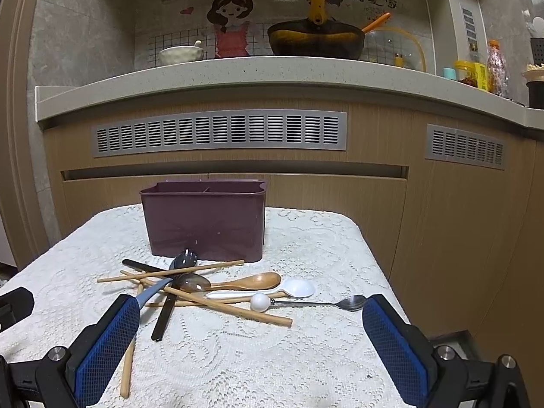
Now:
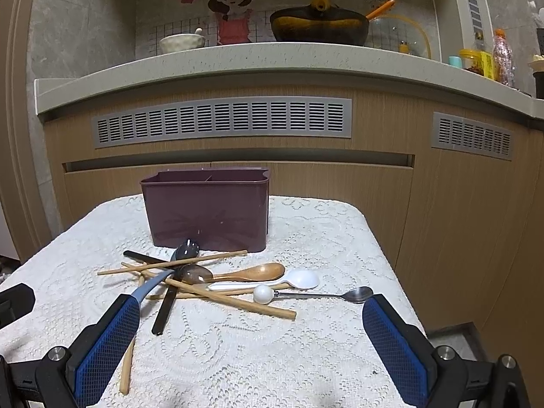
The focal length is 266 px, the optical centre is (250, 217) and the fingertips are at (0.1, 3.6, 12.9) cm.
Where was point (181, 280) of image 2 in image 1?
[179, 288]
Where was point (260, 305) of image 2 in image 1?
[257, 312]
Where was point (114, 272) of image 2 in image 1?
[113, 280]
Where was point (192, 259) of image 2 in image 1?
[190, 268]
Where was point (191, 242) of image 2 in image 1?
[189, 252]
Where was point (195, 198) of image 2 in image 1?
[194, 209]
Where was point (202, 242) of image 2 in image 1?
[200, 251]
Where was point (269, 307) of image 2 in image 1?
[265, 314]
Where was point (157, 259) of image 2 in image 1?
[155, 268]
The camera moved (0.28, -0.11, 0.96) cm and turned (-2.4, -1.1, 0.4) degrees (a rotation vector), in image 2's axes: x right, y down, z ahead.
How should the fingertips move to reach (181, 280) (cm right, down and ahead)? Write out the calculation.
Same point in image 1: (179, 288)
Lens distortion: small
Without the rotation = (179, 288) rotated by (2.4, 1.1, -0.4) degrees = (186, 276)
Parallax in x = 186 - 181 = 5 px, too small to triangulate
Depth by eye ≈ 31.2 cm
Right of the camera ≈ -8.6 cm
Down from the camera ≈ 7.7 cm
From the fingertips = (right, down, depth) - fingertips = (-8.6, 7.7, 31.2) - (0.1, 3.6, 12.9) = (-8.7, 4.1, 18.3) cm
Between the fingers? no
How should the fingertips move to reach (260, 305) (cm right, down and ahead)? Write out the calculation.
Same point in image 1: (257, 312)
Lens distortion: small
Without the rotation = (257, 312) rotated by (2.4, 1.1, -0.4) degrees = (263, 300)
Parallax in y = 300 - 305 = -5 px, too small to triangulate
Depth by eye ≈ 26.9 cm
Right of the camera ≈ 1.0 cm
Down from the camera ≈ 9.2 cm
From the fingertips = (right, down, depth) - fingertips = (1.0, 9.2, 26.9) - (0.1, 3.6, 12.9) = (0.9, 5.6, 14.0) cm
Between the fingers? no
